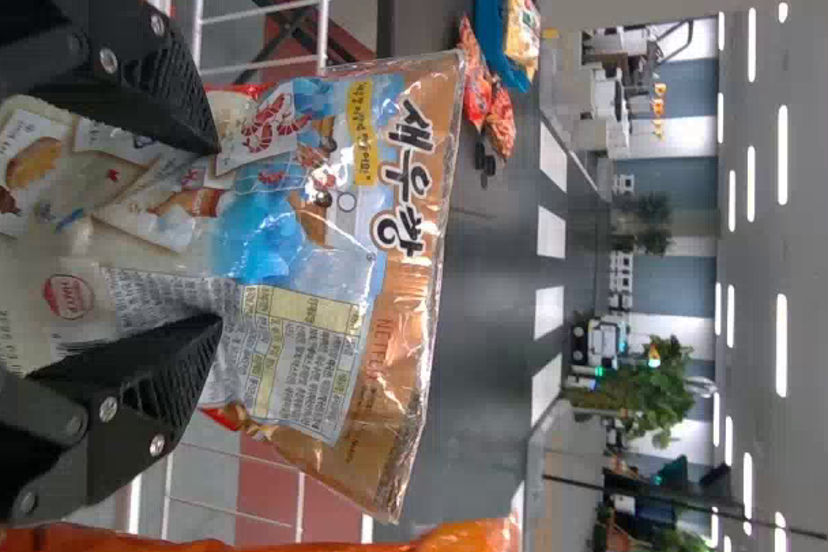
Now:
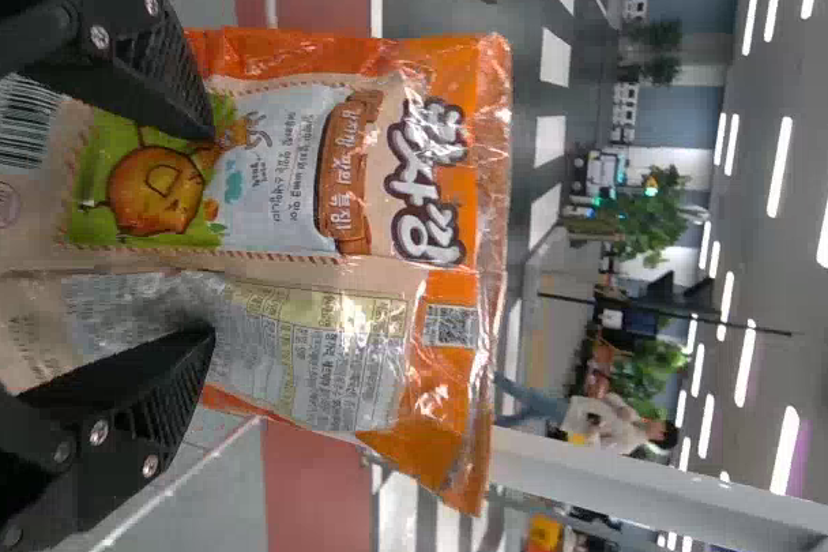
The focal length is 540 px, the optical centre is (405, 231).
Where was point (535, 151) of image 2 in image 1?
[535, 323]
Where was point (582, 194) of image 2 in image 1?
[583, 364]
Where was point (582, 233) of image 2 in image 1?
[586, 407]
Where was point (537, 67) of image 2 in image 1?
[534, 243]
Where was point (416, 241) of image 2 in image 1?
moved
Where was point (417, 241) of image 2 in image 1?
moved
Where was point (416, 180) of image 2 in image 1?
moved
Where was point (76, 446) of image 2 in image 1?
on the gripper
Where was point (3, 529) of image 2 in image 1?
on the gripper
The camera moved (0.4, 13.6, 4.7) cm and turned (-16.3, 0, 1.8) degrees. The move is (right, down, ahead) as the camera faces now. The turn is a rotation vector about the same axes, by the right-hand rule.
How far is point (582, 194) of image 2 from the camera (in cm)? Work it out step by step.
Same point in image 1: (583, 364)
Lens distortion: small
Corrected for the turn = (583, 364) rotated by (16.3, 0, -1.8) degrees = (580, 202)
Shift in y = 202 − 194 = 8 px, too small to triangulate
Estimated depth ≈ 806.8 cm
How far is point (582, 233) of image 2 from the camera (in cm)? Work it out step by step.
Same point in image 1: (586, 407)
Lens distortion: small
Corrected for the turn = (586, 407) rotated by (16.3, 0, -1.8) degrees = (580, 242)
Shift in y = 242 − 233 = 9 px, too small to triangulate
Estimated depth ≈ 725.8 cm
